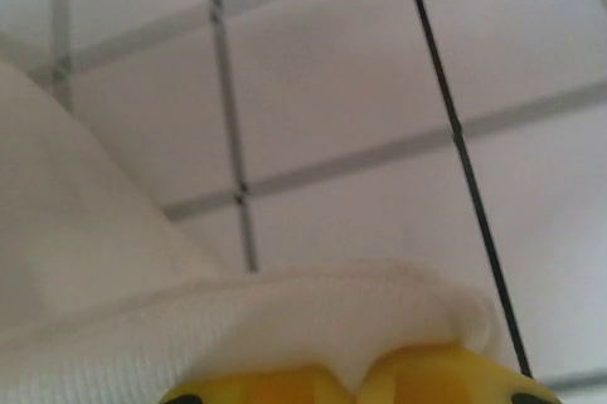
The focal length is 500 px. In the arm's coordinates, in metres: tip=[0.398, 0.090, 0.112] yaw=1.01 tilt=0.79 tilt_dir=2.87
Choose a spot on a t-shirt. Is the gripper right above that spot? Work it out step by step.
T-shirt: at (66, 293)
Going straight down, the gripper lands at: (430, 324)
Offset right in the image ≈ -0.167 m
Offset up in the image ≈ 0.014 m
Image right, in the arm's axes = (cos(yaw), sin(yaw)) = (cos(1.01), sin(1.01)) = (0.532, 0.847)
Image up, in the arm's axes = (-sin(yaw), cos(yaw)) = (-0.847, 0.532)
Move = offset right · image right + offset up · image up = -0.167 · (0.532, 0.847) + 0.014 · (-0.847, 0.532) = (-0.101, -0.134) m
New position = tip + move = (0.398, 0.090) + (-0.101, -0.134) = (0.297, -0.044) m
Length of the move = √((-0.101)² + (-0.134)²) = 0.168 m
Lined up (within 0.02 m)? 0.168 ≥ 0.02, so no
